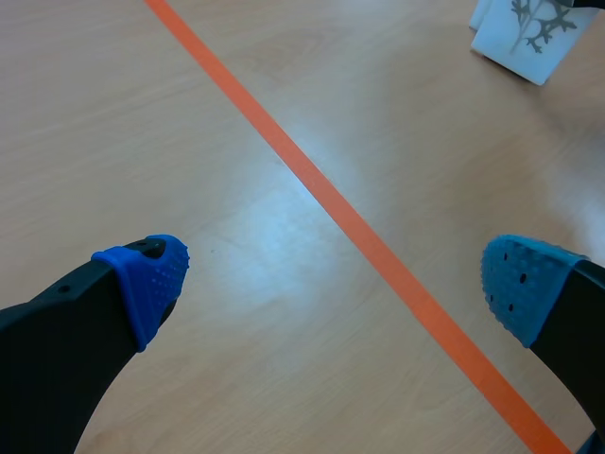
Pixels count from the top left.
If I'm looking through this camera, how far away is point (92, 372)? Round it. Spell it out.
eight centimetres
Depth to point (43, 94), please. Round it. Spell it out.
thirty-two centimetres
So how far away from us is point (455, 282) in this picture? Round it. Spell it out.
twenty-seven centimetres
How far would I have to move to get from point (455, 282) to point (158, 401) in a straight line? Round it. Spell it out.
twenty-one centimetres
